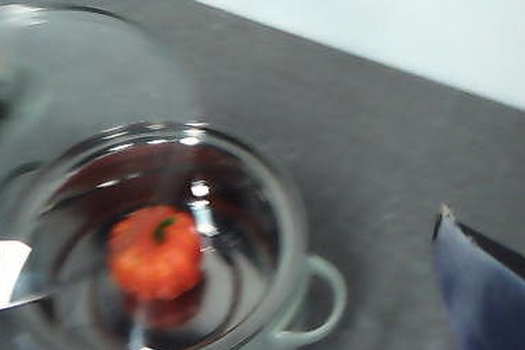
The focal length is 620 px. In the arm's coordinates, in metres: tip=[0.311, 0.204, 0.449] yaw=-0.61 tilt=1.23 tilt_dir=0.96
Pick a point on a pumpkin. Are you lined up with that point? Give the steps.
Pumpkin: pixel (156, 253)
Going straight down, the gripper lands: below the image
Gap right in the image ~ -0.049 m
Gap up in the image ~ 0.220 m
Image right, in the arm's axes = (cos(yaw), sin(yaw)) = (cos(-0.61), sin(-0.61)) = (0.820, -0.573)
Image up, in the arm's axes = (-sin(yaw), cos(yaw)) = (0.573, 0.820)
Move = gap right * image right + gap up * image up = -0.049 * (0.820, -0.573) + 0.220 * (0.573, 0.820) = (0.086, 0.208) m
Target = tip + move = (0.311, 0.204) + (0.086, 0.208) = (0.397, 0.412) m
Distance to move = sqrt(0.086**2 + 0.208**2) = 0.225 m
Lined up (within 0.02 m)? 0.225 >= 0.02, so no
